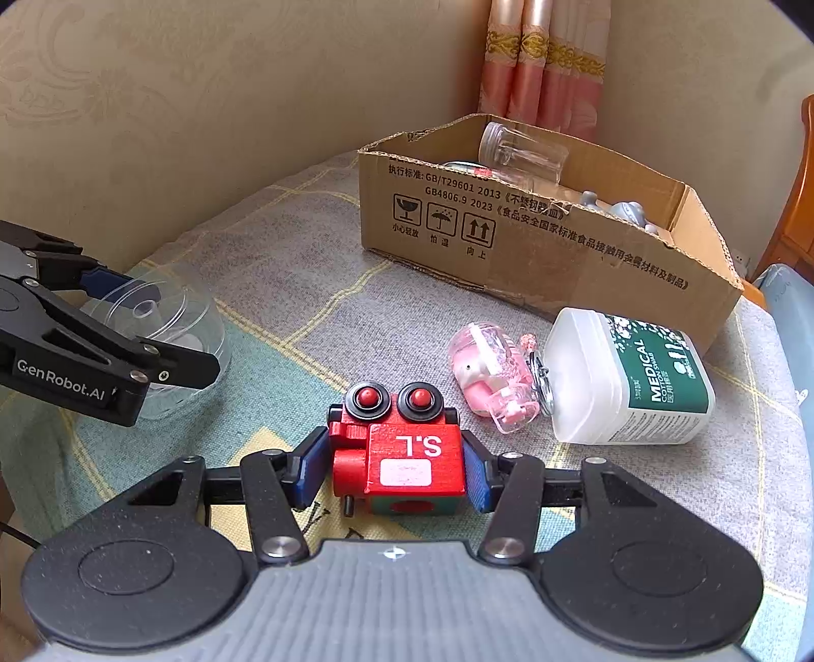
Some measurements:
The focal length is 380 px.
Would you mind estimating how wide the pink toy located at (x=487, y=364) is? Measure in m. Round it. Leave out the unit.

0.03

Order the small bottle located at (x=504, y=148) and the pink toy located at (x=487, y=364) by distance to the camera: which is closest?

pink toy

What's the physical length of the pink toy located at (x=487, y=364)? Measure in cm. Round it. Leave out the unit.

5

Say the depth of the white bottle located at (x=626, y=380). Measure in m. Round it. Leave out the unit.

0.14

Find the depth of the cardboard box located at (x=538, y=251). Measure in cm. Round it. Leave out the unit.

20

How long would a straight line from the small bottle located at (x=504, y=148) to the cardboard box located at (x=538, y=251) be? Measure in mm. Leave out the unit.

210

